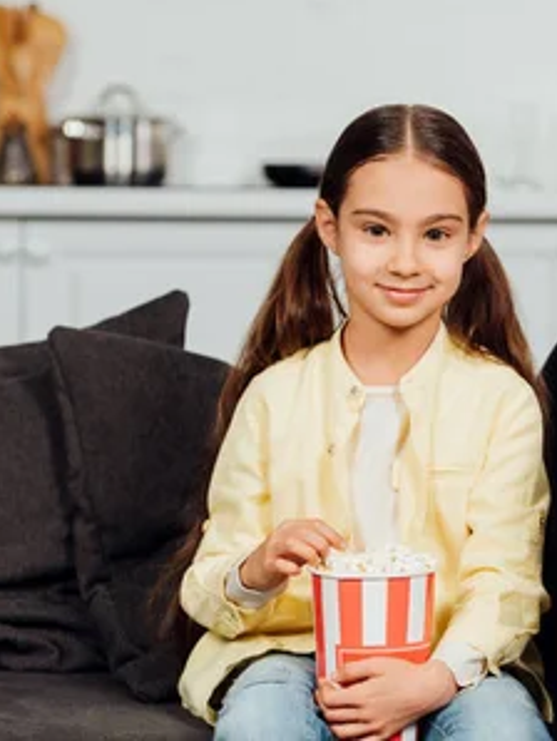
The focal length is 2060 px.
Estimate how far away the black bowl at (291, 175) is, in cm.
418.8
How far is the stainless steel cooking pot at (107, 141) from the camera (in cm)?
427.3
